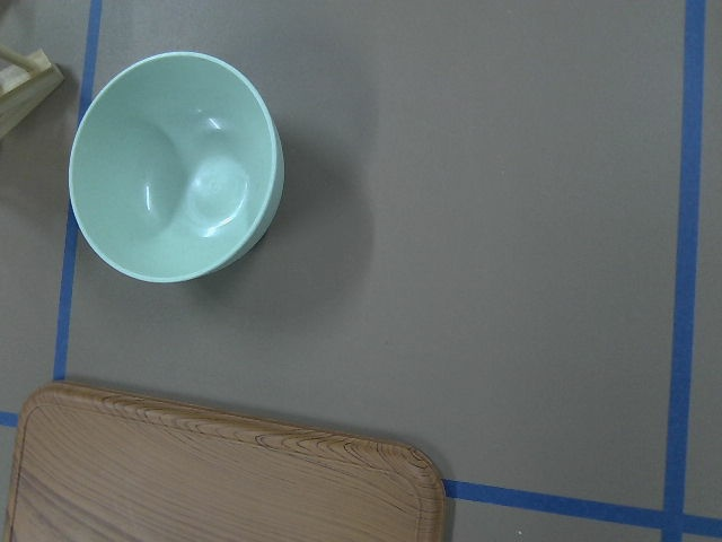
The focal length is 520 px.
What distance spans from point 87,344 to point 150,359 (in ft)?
0.170

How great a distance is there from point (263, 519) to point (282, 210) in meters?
0.193

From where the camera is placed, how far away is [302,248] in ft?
1.112

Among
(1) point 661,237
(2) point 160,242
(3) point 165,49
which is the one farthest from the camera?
(3) point 165,49

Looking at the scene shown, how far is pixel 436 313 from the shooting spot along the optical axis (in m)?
0.316

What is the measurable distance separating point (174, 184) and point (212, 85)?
76mm

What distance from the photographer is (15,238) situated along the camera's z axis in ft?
1.283

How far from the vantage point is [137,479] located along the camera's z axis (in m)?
0.341

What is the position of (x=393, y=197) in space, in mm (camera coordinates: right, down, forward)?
(20, -48, 328)

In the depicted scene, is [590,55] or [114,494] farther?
[114,494]

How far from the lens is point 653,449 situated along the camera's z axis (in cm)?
28.4

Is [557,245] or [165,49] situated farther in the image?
[165,49]

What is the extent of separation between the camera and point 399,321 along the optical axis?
0.321 metres

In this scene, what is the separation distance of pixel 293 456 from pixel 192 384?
0.284ft

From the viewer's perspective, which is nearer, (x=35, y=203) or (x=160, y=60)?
(x=160, y=60)

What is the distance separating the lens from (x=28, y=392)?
37.8 cm

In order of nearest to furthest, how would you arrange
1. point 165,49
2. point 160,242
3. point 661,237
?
point 661,237
point 160,242
point 165,49

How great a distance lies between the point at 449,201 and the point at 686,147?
13.3 centimetres

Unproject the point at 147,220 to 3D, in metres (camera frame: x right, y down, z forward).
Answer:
(-0.141, -0.035, 0.347)

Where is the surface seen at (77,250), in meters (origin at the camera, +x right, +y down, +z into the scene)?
(-0.205, -0.017, 0.378)

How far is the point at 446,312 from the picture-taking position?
0.315m

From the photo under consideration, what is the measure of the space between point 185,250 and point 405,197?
14.5 cm

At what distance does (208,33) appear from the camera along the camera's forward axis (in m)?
0.367
